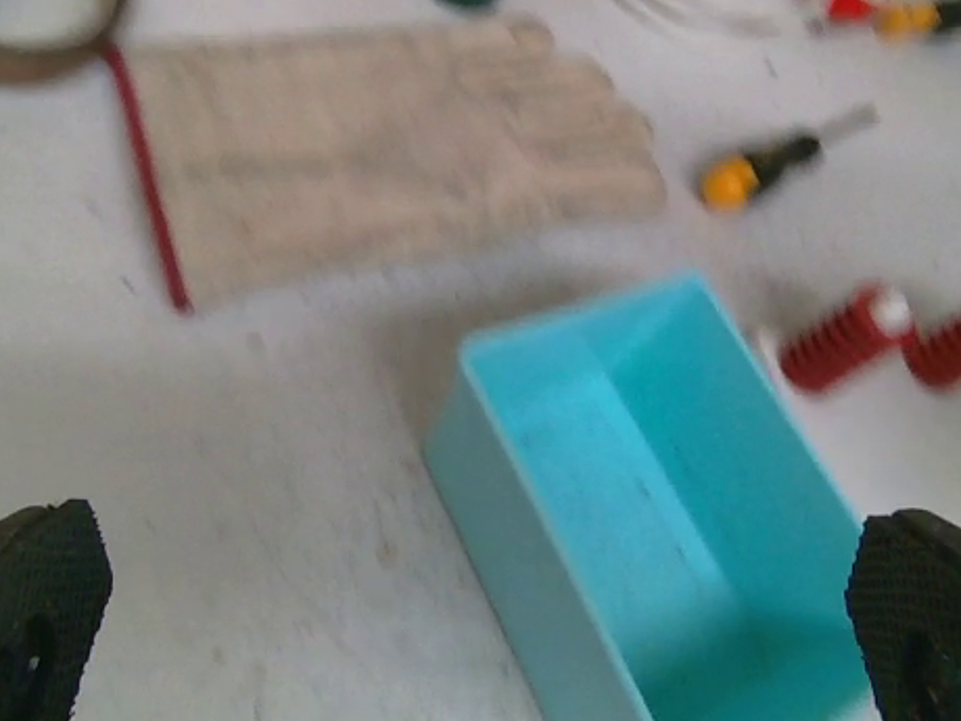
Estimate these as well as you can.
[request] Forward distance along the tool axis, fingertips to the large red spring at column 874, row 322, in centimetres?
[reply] 22.3
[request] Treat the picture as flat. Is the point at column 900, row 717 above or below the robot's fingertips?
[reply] below
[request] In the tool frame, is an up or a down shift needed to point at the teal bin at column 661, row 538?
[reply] down
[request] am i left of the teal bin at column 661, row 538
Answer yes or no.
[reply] yes
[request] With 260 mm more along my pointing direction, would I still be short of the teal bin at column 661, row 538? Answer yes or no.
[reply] no
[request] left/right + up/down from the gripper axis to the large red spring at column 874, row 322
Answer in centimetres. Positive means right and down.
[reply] (15.9, 9.2)
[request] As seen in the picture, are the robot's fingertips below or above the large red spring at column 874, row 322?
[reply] below
